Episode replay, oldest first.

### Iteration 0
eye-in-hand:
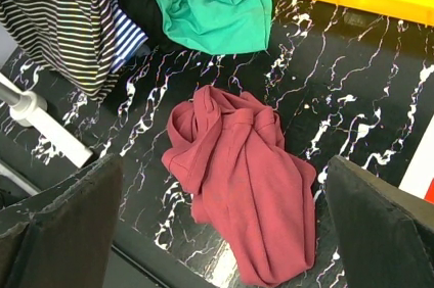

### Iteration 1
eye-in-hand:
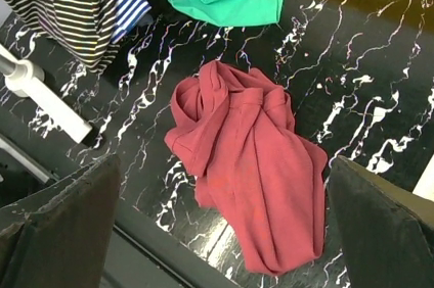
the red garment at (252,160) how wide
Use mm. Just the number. 140
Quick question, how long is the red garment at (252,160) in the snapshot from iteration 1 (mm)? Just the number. 254
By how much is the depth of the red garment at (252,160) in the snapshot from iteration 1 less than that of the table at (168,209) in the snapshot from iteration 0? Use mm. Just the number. 108
